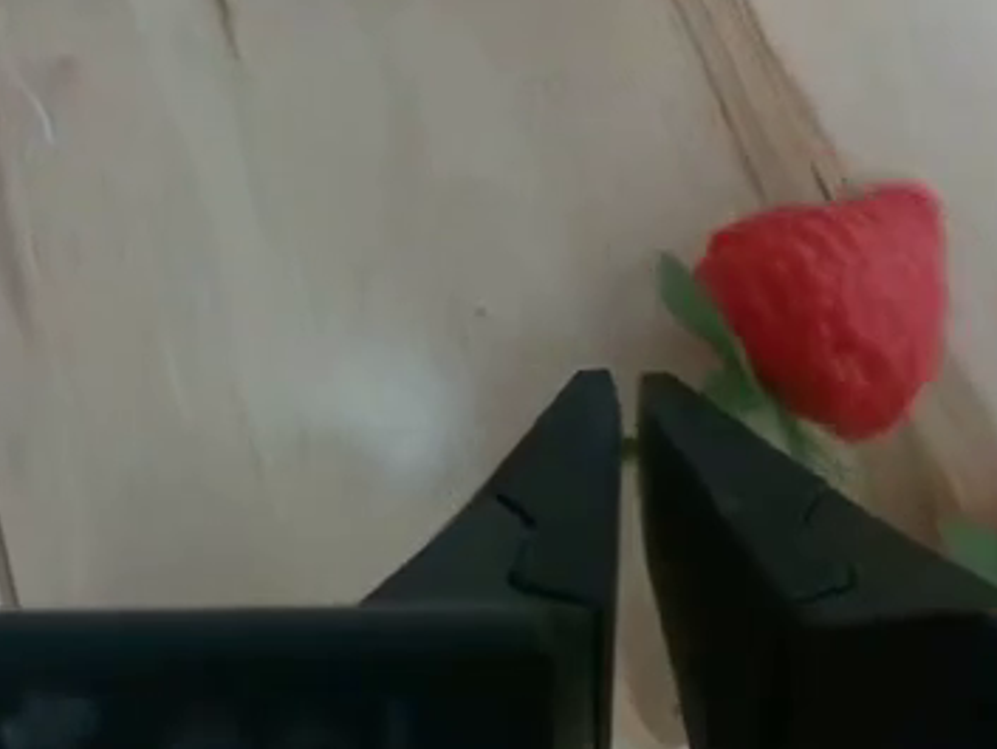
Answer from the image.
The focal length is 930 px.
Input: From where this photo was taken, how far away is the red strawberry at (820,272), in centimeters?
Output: 11.3cm
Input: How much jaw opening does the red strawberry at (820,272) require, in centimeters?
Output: 2.7cm
